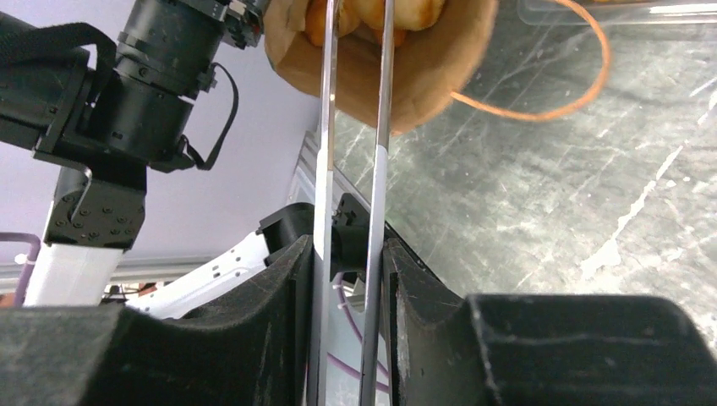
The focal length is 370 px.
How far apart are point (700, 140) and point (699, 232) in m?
0.059

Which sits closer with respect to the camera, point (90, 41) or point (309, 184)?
point (90, 41)

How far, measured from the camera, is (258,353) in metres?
0.076

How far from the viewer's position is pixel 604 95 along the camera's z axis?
0.928ft

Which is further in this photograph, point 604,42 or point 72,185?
point 604,42

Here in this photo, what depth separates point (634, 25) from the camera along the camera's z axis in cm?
26.8

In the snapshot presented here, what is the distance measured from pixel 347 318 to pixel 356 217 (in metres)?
0.151

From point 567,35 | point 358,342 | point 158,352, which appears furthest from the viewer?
point 358,342

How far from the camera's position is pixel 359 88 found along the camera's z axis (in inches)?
12.61

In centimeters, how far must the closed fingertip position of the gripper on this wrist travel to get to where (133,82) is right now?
19.8

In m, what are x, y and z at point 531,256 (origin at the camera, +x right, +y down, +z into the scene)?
(0.148, 0.049, 0.326)

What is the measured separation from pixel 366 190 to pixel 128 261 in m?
0.464

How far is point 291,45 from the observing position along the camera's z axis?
29.2cm

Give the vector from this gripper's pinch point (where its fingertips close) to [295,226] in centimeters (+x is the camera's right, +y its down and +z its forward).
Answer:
(-7.4, 1.0, 27.3)

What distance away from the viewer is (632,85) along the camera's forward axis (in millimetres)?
267

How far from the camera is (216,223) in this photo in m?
0.717

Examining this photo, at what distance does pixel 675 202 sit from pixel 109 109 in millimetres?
383

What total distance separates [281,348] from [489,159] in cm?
31.9

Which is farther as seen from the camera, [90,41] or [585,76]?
[585,76]

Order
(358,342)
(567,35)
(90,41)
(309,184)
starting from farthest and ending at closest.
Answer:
1. (309,184)
2. (358,342)
3. (567,35)
4. (90,41)

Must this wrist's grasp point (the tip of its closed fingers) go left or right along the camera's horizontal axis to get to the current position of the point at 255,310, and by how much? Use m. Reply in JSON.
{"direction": "left", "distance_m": 0.017}

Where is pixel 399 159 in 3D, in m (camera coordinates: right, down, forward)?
(0.045, -0.055, 0.481)

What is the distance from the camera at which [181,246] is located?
0.704 metres

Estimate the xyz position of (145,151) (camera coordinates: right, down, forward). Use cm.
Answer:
(-15.4, -3.5, 25.5)

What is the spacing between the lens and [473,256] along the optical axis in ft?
1.236

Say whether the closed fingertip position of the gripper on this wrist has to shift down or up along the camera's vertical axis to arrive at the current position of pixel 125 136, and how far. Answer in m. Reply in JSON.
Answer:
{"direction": "up", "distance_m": 0.062}

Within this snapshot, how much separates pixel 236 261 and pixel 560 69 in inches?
14.92
